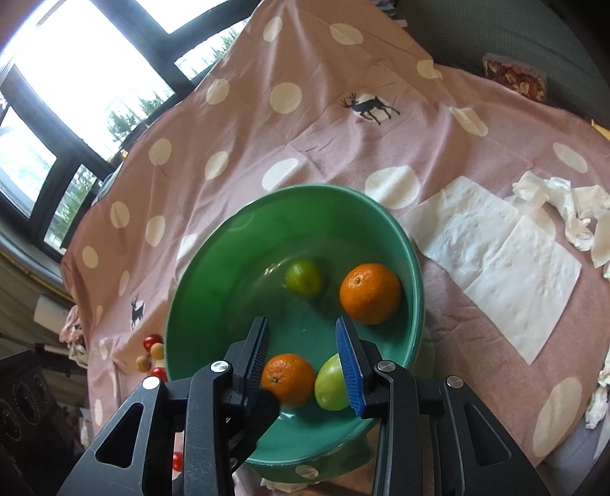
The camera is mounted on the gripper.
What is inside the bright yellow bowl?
The bowl is green; it holds fruit.
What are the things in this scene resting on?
A pink cloth with pale dots
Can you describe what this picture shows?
A black two-fingered gripper is held over a green bowl with orange and green fruits in it, with crumpled white tissues and small red items nearby and windows in the background.
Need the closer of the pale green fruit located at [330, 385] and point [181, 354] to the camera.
The pale green fruit located at [330, 385], by the look of it.
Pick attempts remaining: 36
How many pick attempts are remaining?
There are 36 pick attempts remaining.
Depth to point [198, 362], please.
Roughly 7.2 in.
